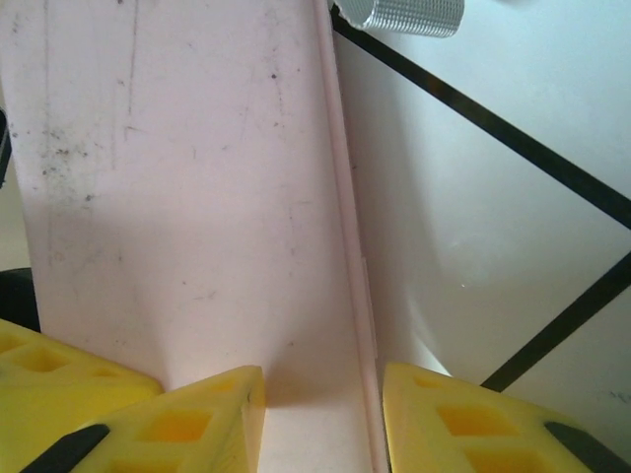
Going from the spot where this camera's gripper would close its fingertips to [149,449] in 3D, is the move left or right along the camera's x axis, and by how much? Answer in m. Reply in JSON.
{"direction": "left", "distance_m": 0.027}

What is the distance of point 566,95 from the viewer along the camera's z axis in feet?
0.234

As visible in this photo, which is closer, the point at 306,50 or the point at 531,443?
the point at 531,443

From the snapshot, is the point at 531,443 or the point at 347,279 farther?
the point at 347,279

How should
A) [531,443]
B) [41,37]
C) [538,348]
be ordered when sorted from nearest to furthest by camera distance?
[531,443] < [538,348] < [41,37]

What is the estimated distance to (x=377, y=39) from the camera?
104 millimetres

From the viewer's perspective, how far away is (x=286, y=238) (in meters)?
0.094

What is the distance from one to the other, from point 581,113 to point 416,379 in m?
0.059

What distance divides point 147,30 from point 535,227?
0.331ft

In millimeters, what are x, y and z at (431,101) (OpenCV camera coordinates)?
(28, -33, 93)

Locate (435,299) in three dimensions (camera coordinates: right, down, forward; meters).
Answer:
(0.030, 0.015, 0.099)

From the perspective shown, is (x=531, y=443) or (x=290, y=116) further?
(x=290, y=116)

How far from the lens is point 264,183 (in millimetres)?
94

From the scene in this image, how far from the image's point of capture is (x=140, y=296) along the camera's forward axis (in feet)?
0.333

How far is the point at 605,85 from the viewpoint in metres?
0.067

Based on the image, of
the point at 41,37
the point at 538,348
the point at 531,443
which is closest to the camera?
the point at 531,443

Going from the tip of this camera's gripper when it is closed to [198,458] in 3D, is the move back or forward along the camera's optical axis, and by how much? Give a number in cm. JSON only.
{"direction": "back", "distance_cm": 3.8}

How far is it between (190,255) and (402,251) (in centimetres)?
5.5

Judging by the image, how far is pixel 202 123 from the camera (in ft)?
0.314

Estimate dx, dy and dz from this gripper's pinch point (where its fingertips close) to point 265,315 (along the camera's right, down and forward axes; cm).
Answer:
(-1.4, -1.6, 0.2)

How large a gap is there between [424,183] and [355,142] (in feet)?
0.089

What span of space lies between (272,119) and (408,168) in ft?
0.120

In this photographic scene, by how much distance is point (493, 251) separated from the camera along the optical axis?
85 mm

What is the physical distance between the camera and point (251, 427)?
80 mm

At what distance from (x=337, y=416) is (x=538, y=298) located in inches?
2.12

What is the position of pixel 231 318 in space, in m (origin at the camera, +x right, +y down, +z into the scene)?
(-0.021, 0.019, 0.096)

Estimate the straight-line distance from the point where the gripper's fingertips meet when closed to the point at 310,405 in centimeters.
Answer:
0.8
